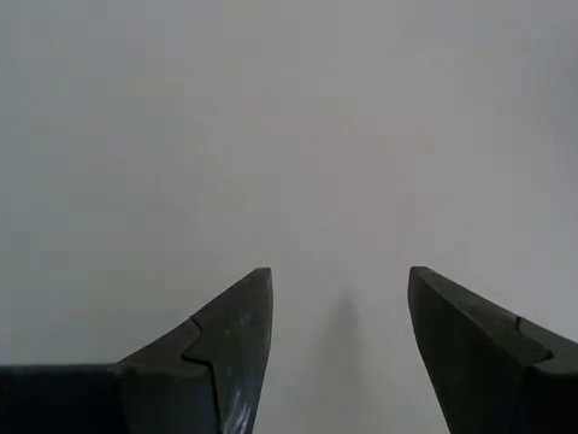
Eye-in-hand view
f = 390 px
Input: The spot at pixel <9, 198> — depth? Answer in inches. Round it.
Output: 5 in
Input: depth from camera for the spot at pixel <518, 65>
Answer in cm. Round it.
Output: 18 cm
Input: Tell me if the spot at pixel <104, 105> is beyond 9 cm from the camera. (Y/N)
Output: Y
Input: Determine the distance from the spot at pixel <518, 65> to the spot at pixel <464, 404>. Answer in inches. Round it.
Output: 7 in
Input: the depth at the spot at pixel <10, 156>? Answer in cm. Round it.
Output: 14 cm
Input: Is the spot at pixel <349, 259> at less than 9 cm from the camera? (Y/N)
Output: N
